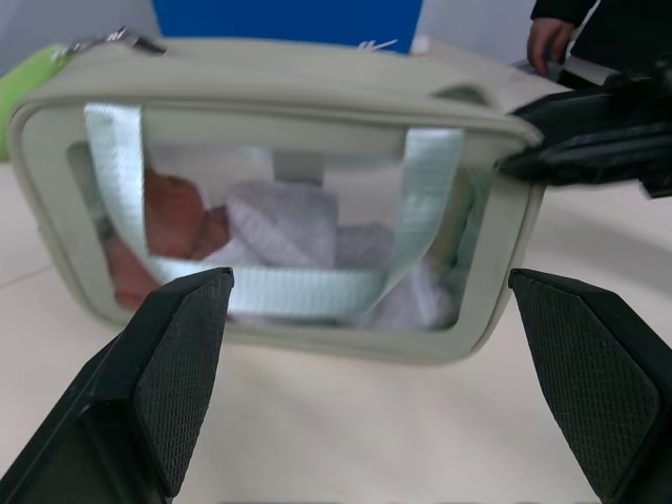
Given pixel [576, 16] and pixel [591, 387], return the one closer to the camera. Reply in plain English. Between pixel [576, 16] and pixel [591, 387], the one that comes first in depth is pixel [591, 387].
Is distance camera to pixel [99, 119] smaller than 420 millimetres? Yes
I need the actual distance from pixel [318, 462] to pixel [591, 387], not the on-screen one. Reply in plain English. The vector from pixel [318, 462] to pixel [591, 387] has a length of 164 millimetres.
So how far away from us is pixel [208, 294] in this picture? Reply in plain English. Judging by eye, pixel [208, 294] is 85 millimetres from the camera.
Compute the depth of pixel [171, 347] in camera coordinates. Reply in plain English. Relative to the camera, pixel [171, 347] sits at a depth of 68 millimetres.
